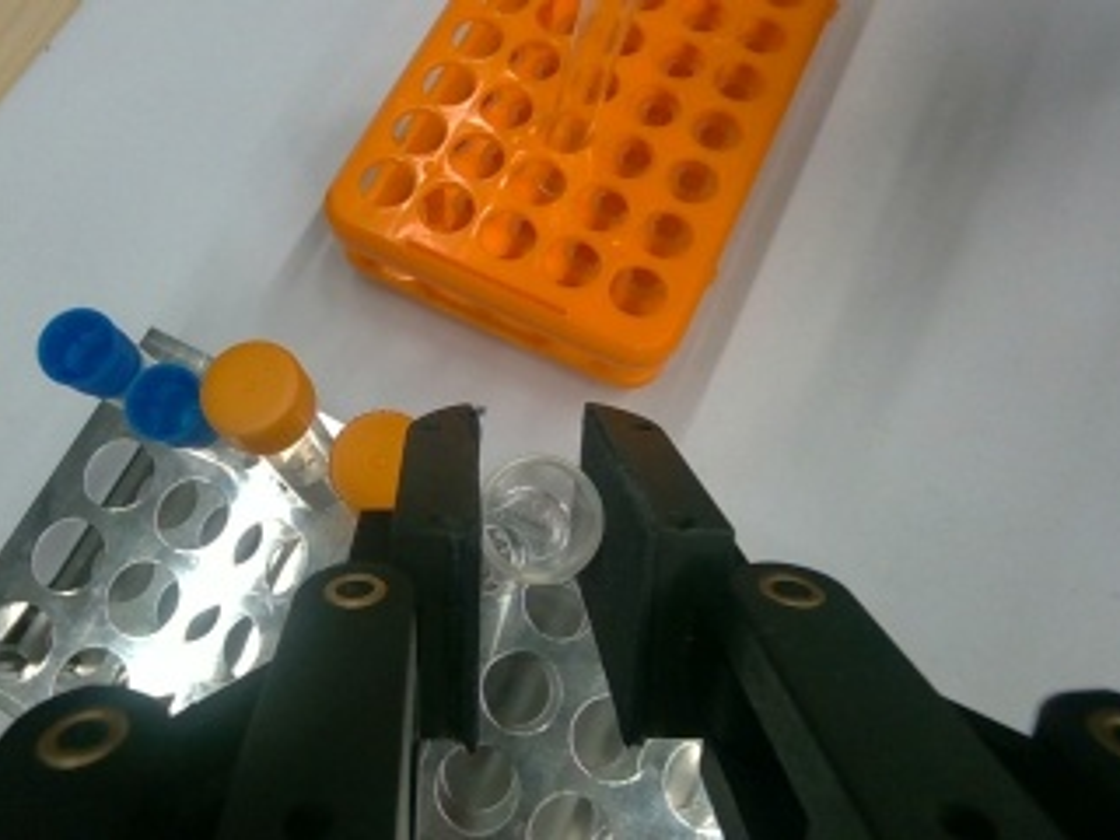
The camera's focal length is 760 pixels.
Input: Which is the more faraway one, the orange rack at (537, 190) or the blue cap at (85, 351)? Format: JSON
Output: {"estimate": "orange rack"}
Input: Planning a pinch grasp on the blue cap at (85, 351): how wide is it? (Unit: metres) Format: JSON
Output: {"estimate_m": 0.019}
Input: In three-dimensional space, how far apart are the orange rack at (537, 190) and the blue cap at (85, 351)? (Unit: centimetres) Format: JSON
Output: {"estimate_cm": 15.6}
